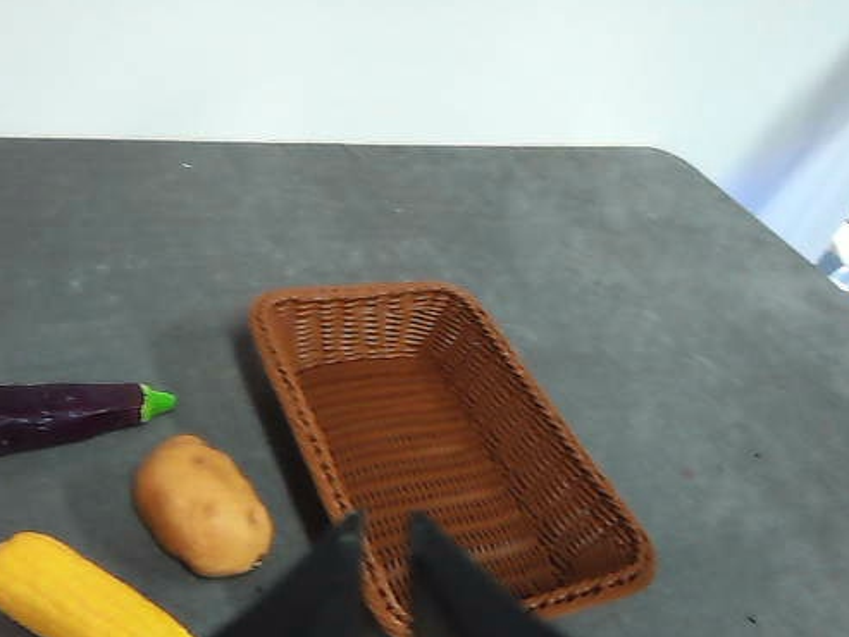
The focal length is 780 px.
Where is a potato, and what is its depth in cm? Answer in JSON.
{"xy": [197, 503], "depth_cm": 43.6}
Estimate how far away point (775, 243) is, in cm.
102.9
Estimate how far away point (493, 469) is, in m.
0.58
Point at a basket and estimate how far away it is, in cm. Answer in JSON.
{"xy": [415, 412], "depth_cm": 60.7}
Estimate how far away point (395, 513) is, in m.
0.53
